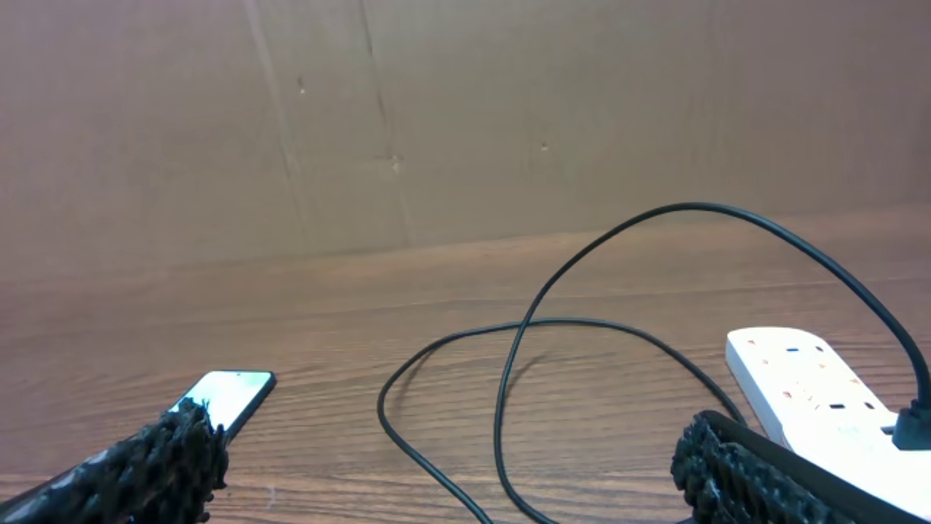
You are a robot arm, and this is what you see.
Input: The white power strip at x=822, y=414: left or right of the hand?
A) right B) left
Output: A)
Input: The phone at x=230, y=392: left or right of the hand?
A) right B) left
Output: B)
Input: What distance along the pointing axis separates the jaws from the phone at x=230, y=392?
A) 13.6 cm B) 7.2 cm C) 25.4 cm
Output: C)
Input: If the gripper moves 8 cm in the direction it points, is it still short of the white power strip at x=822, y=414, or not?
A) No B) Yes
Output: B)
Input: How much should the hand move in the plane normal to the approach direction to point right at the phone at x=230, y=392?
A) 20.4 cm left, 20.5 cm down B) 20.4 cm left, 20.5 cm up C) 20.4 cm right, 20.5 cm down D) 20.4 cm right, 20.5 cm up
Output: A)
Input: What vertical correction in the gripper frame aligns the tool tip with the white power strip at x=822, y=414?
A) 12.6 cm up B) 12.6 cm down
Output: B)
